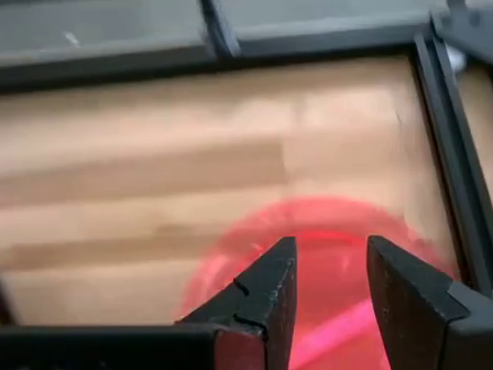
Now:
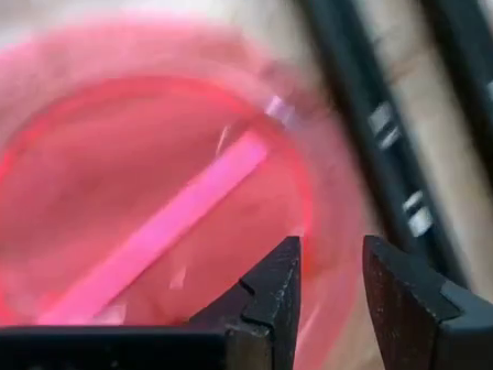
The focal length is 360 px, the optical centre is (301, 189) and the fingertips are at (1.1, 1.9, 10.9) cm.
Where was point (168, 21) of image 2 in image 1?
[359, 201]
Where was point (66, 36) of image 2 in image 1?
[296, 202]
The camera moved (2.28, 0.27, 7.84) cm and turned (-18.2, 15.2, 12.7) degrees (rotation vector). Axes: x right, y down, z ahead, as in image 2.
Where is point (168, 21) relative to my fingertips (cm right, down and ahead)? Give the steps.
In image 1: (359, 201)
Lens distortion: small
With the camera's turn undone = (359, 201) rotated by (18.2, -15.2, -12.7) degrees = (251, 82)
Shift in x = 251 − 168 = 83 px
Pixels from centre = 251 − 301 = -50 px
Depth = (focal length × move right − pixels from centre × move ahead) ÷ shift = (360 × 2.28 − (-50) × 7.84) ÷ 83 = (820.8 − (-392)) ÷ 83 = 1212.8 ÷ 83 = 14.6 cm
Right of the camera = (x − centre x) × depth ÷ focal length = (168 − 301) × 14.6 ÷ 360 = -5.4 cm
Down from the camera = (y − centre y) × depth ÷ focal length = (21 − 189) × 14.6 ÷ 360 = -6.8 cm
From the fingertips = (right, down, depth) − fingertips = (-5.4, -6.8, 14.6) − (1.1, 1.9, 10.9) = (-6.5, -8.7, 3.7) cm
Would closing now pinch that exact spot? no
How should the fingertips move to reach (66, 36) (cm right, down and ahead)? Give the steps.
In image 1: (296, 202)
Lens distortion: small
With the camera's turn undone = (296, 202) rotated by (18.2, -15.2, -12.7) degrees = (185, 95)
Shift in x = 185 − 66 = 119 px
Pixels from centre = 185 − 301 = -116 px
Depth = (focal length × move right − pixels from centre × move ahead) ÷ shift = (360 × 2.28 − (-116) × 7.84) ÷ 119 = (820.8 − (-909.44)) ÷ 119 = 1730.24 ÷ 119 = 14.5 cm
Right of the camera = (x − centre x) × depth ÷ focal length = (66 − 301) × 14.5 ÷ 360 = -9.5 cm
Down from the camera = (y − centre y) × depth ÷ focal length = (36 − 189) × 14.5 ÷ 360 = -6.2 cm
From the fingertips = (right, down, depth) − fingertips = (-9.5, -6.2, 14.5) − (1.1, 1.9, 10.9) = (-10.6, -8.1, 3.6) cm
Would closing now pinch that exact spot? no
